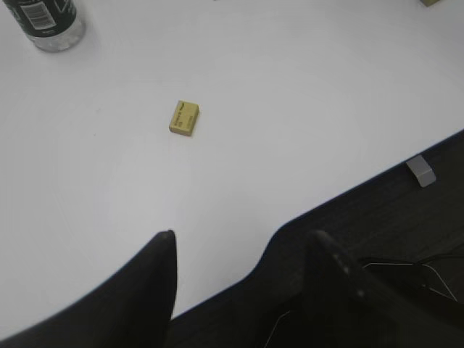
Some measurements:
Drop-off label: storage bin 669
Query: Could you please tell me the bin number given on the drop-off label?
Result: Bin 669
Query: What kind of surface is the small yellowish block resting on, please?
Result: A plain white tabletop
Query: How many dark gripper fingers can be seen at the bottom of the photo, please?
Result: Two
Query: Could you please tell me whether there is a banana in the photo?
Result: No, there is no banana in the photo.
Query: In the real world, how wide is the thing at pixel (183, 117)? Give it in cm. Reply in plain English.
Result: It measures about 2.3 cm.
